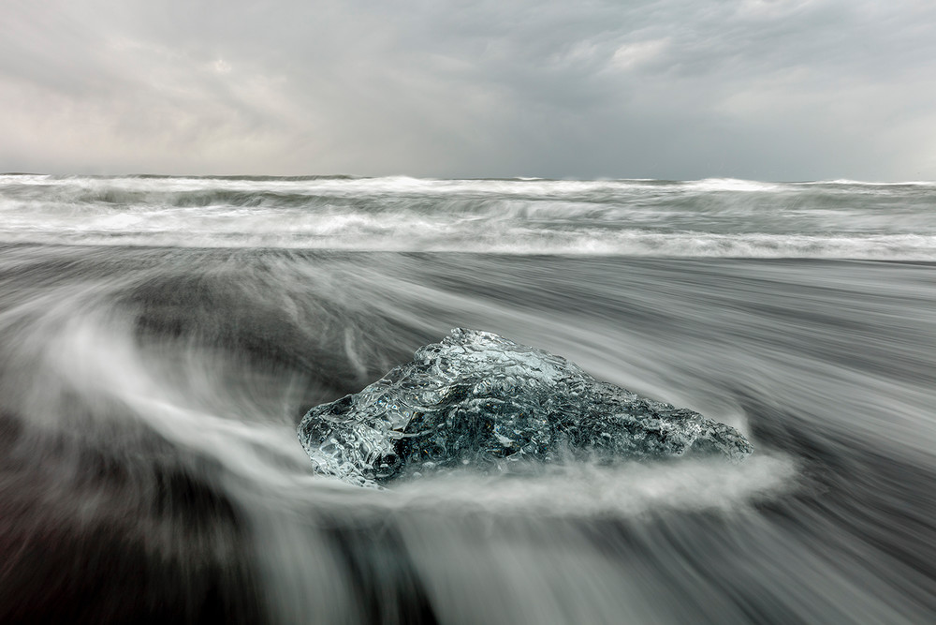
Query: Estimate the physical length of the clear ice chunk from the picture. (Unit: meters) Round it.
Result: around 0.9 m
